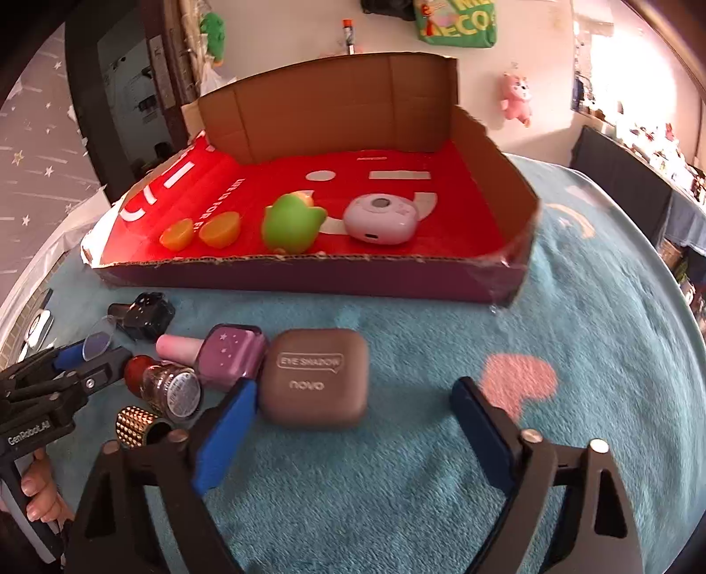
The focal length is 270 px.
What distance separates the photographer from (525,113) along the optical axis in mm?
765

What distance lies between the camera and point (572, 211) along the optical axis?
21.1 cm

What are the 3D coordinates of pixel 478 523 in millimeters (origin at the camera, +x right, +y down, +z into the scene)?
(51, 87, 74)

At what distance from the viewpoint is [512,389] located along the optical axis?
0.111 metres

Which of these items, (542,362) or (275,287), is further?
(275,287)

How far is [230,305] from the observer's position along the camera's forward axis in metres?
0.165

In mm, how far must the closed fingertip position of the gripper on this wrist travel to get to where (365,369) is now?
19

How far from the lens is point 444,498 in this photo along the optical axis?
0.085 m

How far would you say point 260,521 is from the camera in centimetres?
8.3

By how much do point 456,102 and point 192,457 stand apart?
1.159ft

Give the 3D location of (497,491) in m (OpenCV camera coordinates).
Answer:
(0.060, 0.077, 0.082)

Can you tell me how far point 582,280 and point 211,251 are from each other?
298 millimetres

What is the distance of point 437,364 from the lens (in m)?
0.126

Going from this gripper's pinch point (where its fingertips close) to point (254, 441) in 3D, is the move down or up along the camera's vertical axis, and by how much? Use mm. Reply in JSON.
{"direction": "down", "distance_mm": 26}

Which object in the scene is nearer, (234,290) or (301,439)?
(301,439)

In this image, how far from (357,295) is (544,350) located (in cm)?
11.3

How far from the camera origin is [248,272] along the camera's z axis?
143 millimetres

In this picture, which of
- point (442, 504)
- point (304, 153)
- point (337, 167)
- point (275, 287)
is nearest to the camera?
point (442, 504)

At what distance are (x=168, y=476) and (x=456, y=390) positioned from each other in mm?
109

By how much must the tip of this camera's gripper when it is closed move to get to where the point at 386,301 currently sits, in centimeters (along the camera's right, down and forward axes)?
(1.8, -3.9, 2.5)

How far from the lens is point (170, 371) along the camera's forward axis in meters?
0.109

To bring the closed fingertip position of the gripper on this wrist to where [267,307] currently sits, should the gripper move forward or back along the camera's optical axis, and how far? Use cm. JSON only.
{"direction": "forward", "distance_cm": 3.1}

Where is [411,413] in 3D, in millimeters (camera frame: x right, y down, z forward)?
(26, 47, 112)

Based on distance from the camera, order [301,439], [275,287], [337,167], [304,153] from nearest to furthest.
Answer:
[301,439]
[275,287]
[337,167]
[304,153]

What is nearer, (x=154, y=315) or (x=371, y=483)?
(x=371, y=483)

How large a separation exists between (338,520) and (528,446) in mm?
77

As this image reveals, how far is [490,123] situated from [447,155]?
1.044 m
